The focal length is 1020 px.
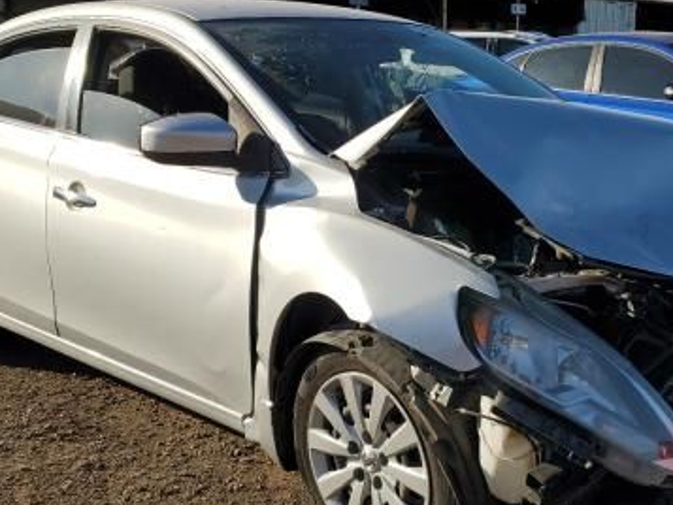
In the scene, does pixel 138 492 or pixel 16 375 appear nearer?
pixel 138 492

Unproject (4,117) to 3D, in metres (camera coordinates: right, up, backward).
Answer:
(-1.48, 0.60, -4.67)

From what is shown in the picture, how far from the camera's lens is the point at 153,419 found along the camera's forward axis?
430 cm

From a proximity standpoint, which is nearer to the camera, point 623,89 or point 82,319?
point 82,319

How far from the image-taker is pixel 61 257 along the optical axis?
4.12 m

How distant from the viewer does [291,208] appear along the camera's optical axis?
329cm

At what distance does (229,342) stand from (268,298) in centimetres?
27

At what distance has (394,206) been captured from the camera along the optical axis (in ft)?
10.7

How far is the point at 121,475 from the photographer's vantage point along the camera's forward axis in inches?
149

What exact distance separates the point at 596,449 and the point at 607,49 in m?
6.73

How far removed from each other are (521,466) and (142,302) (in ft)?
5.50

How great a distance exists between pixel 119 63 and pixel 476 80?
1.51 meters

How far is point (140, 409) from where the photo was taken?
14.5ft

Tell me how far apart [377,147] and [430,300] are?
65 centimetres

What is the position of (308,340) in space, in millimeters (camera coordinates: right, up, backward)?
(-87, -270, -3147)

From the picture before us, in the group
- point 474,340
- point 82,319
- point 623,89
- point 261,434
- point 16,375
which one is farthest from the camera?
point 623,89

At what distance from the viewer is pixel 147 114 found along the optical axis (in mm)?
4004

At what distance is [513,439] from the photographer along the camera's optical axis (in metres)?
2.64

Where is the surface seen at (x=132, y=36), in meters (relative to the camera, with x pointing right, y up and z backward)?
(-0.80, 0.85, -4.13)

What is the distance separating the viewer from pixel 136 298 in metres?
3.78

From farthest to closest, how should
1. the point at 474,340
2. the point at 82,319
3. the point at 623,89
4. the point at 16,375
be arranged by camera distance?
the point at 623,89 > the point at 16,375 > the point at 82,319 > the point at 474,340

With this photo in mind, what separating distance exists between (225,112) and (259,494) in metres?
1.38

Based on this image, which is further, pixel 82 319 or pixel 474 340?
pixel 82 319
